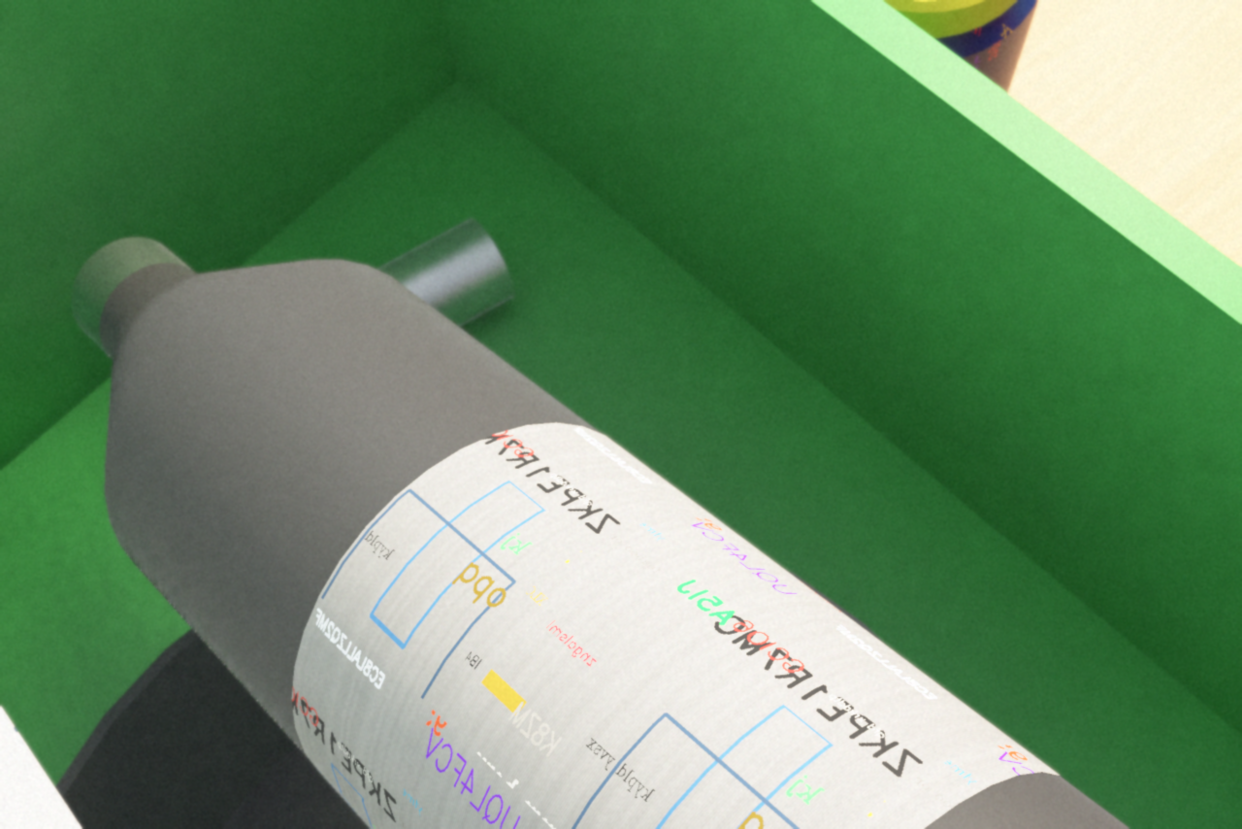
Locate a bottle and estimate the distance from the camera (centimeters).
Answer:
(495,582), 29.4 centimeters

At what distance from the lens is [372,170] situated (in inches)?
21.54

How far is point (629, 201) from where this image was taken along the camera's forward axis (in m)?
0.525

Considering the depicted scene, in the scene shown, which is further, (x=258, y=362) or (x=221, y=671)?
(x=221, y=671)

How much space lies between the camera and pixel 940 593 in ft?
1.602

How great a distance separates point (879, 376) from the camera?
0.479 m

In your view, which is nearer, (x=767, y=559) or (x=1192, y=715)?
(x=767, y=559)

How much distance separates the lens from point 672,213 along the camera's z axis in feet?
1.660

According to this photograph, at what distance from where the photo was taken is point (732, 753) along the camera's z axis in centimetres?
26.2

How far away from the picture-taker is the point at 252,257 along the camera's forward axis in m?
0.535

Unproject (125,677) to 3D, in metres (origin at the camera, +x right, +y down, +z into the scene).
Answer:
(-0.140, 0.074, 0.483)

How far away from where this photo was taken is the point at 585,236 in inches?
21.11

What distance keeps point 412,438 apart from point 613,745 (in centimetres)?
8.1

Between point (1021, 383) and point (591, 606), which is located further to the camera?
point (1021, 383)

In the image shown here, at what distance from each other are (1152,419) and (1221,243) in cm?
17.1

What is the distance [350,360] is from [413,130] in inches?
8.93

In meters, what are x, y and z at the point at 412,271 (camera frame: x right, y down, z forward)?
(-0.061, -0.042, 0.503)

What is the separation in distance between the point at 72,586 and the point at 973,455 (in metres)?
0.259
